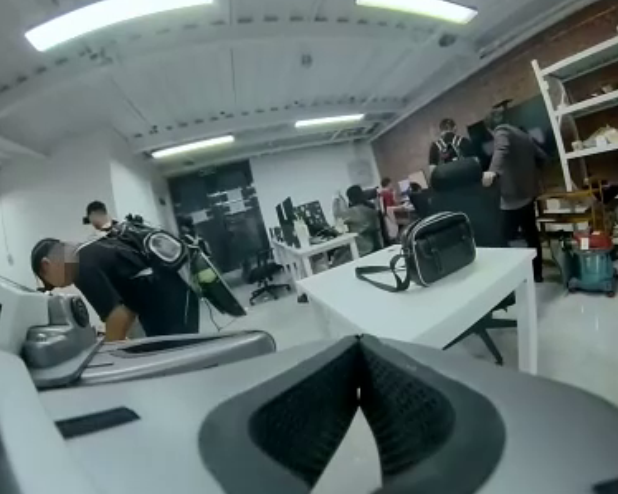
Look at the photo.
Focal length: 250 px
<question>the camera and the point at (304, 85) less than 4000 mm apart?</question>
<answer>yep</answer>
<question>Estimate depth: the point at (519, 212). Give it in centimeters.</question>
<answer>146.9 cm</answer>
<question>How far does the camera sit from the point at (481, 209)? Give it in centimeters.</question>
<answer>127.9 cm</answer>
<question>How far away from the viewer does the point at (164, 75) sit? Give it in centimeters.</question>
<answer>216.0 cm</answer>
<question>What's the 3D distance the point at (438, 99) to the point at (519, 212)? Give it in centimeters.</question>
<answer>287.5 cm</answer>
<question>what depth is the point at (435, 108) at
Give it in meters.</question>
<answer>3.405 m</answer>
